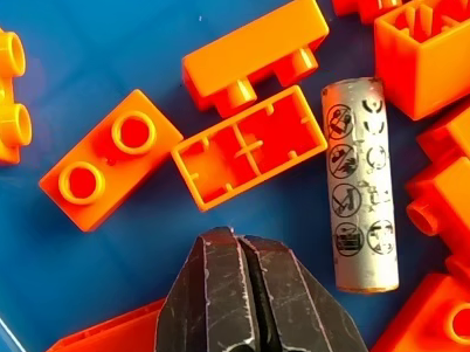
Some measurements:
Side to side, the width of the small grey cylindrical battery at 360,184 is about 1.3cm.
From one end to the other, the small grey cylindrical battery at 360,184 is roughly 4.7cm.
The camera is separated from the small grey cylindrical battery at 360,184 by 10.1cm.
